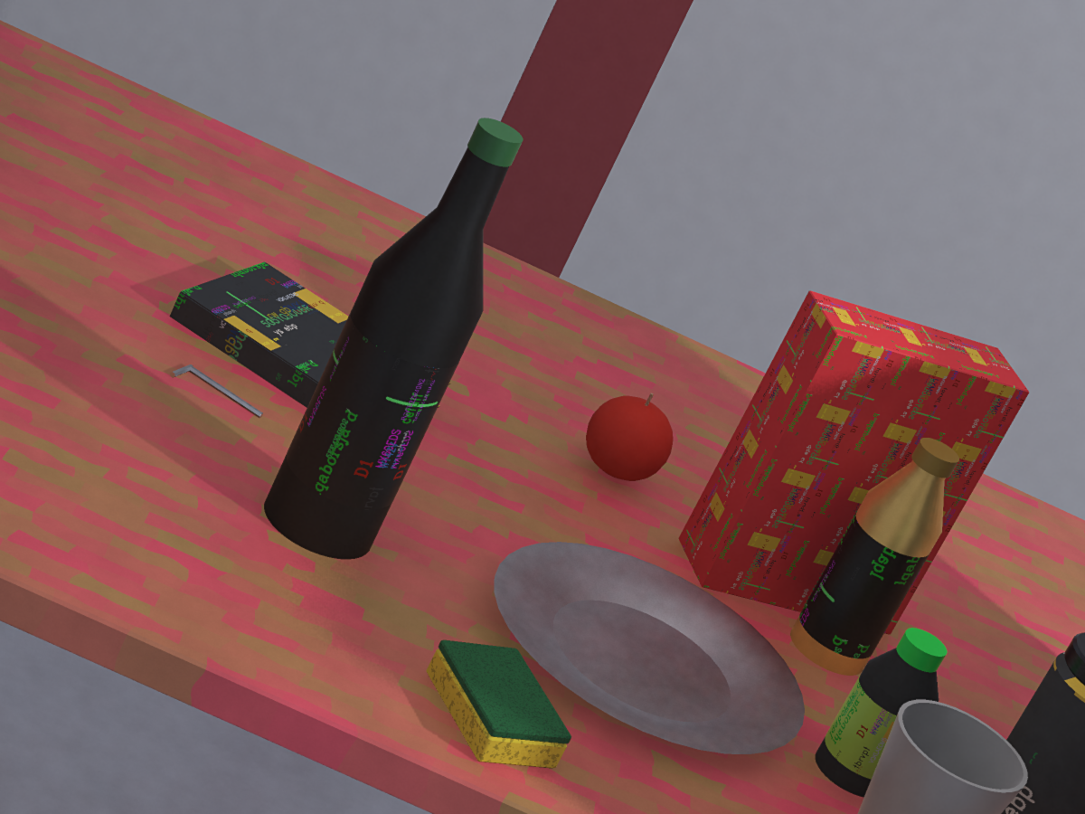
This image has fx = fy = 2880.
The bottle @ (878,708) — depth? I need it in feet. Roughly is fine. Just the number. 6
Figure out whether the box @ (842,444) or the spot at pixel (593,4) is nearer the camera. box @ (842,444)
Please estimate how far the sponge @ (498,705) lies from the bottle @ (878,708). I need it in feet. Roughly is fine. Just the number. 1
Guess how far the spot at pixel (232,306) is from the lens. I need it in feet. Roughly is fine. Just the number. 7
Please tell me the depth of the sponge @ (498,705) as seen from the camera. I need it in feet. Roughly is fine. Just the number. 6
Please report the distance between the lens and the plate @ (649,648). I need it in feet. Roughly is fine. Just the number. 6
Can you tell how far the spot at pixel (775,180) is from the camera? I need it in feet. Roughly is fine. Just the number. 14
